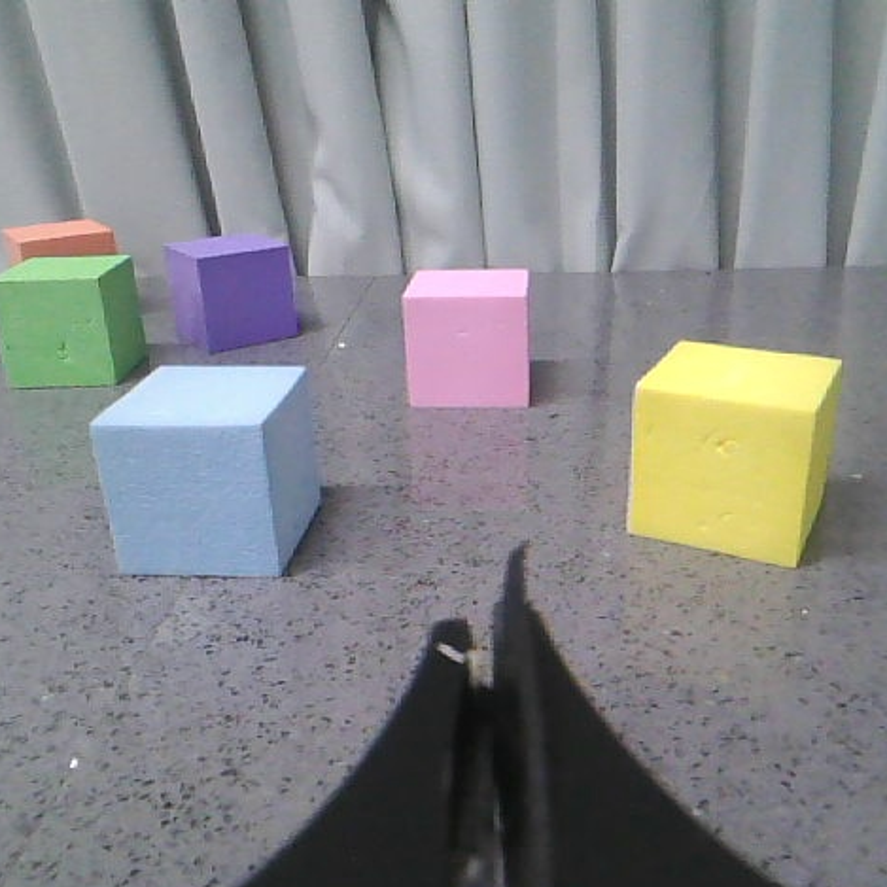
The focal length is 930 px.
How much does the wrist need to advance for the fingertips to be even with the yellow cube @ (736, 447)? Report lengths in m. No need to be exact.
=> approximately 0.20 meters
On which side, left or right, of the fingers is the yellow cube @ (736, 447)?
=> right
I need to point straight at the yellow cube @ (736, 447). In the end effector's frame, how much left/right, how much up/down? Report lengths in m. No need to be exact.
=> right by 0.09 meters; down by 0.05 meters
